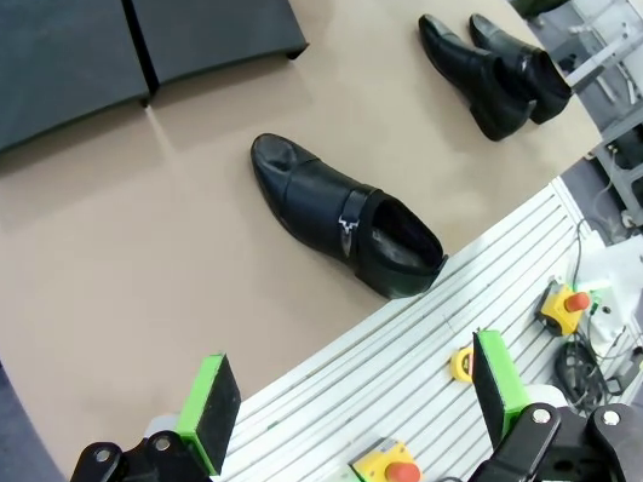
ribbed metal plate pixel ... x=357, y=379
